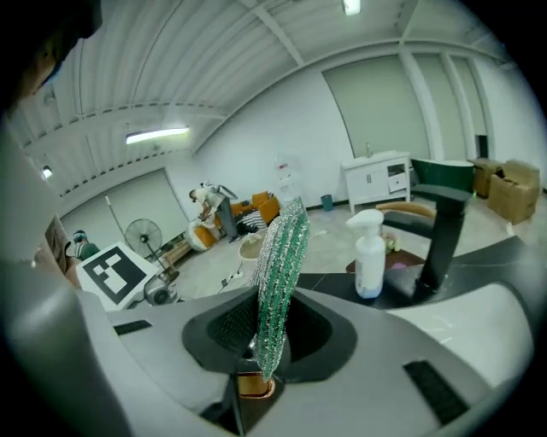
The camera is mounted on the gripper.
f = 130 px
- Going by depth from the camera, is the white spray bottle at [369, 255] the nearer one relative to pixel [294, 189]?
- Yes.
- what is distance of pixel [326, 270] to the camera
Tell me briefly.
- Looking through the camera, pixel [326, 270] is about 125.6 cm away.
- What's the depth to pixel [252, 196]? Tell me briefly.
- In this image, the depth of pixel [252, 196] is roughly 325.1 cm.
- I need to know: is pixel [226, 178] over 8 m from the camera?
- No.
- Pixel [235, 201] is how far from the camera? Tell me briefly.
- From where the picture was taken, pixel [235, 201] is about 367.7 cm away.
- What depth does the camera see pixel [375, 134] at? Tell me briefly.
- Pixel [375, 134] lies at roughly 166.9 cm from the camera.
